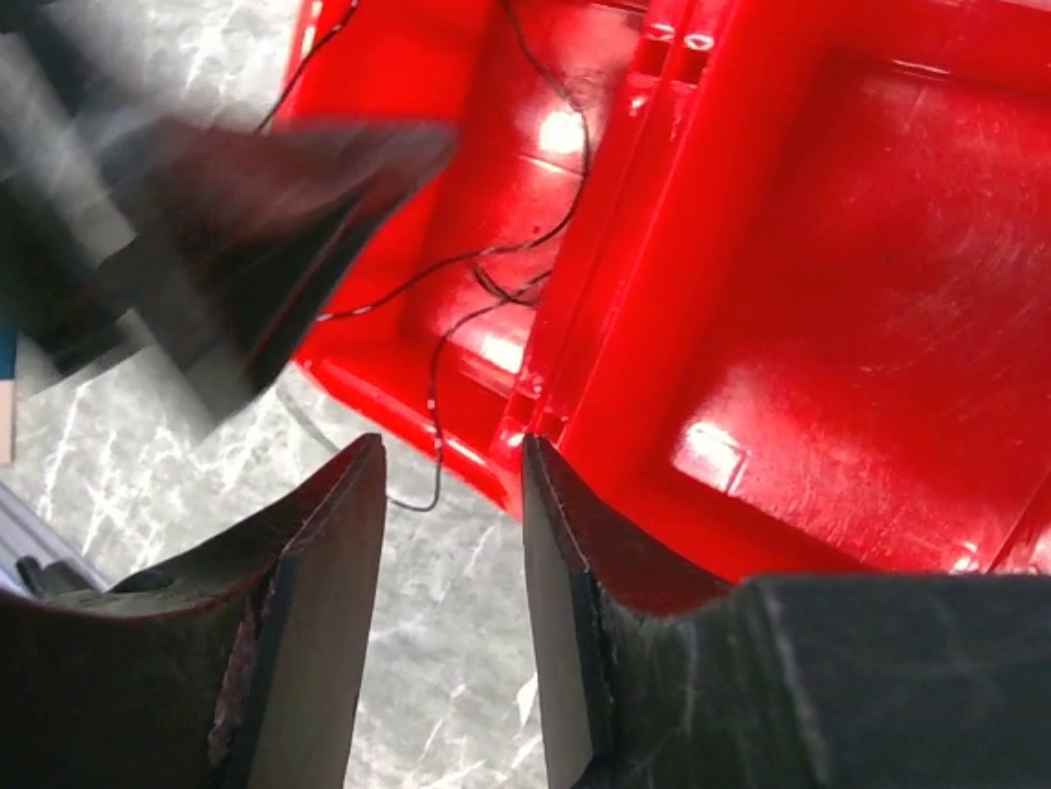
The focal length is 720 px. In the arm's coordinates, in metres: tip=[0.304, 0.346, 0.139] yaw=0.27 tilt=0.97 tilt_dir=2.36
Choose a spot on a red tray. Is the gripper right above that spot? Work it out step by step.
Red tray: pixel (784, 347)
Where the gripper would land: (608, 411)
Gap right in the image ≈ 0.036 m
Gap up in the image ≈ 0.017 m
Image right, in the arm's axes = (cos(yaw), sin(yaw)) = (cos(0.27), sin(0.27)) = (0.964, 0.267)
Image up, in the arm's axes = (-sin(yaw), cos(yaw)) = (-0.267, 0.964)
Move = gap right × image right + gap up × image up = 0.036 × (0.964, 0.267) + 0.017 × (-0.267, 0.964) = (0.030, 0.026) m
Target = tip + move = (0.304, 0.346) + (0.030, 0.026) = (0.334, 0.372) m
Distance to move = √(0.030² + 0.026²) = 0.040 m
Lined up (within 0.02 m)? 0.040 ≥ 0.02, so no
